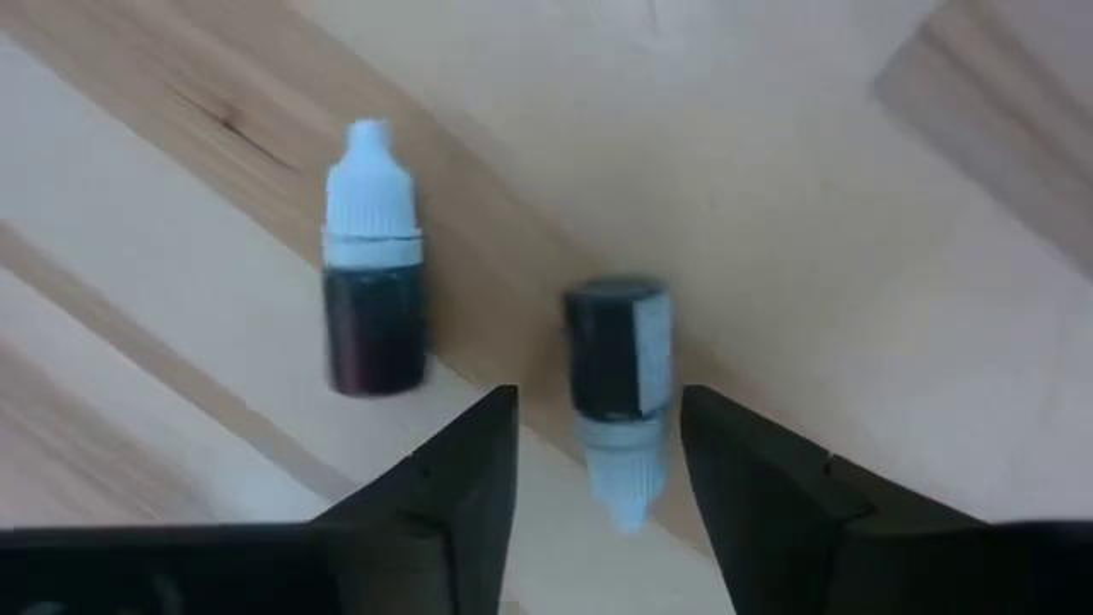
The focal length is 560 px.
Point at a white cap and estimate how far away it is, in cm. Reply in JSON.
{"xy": [369, 233], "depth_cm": 9.6}
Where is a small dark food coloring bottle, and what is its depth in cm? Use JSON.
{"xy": [373, 284], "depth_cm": 9.8}
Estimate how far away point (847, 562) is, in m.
0.057
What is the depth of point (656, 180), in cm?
10.5
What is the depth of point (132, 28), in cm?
10.7
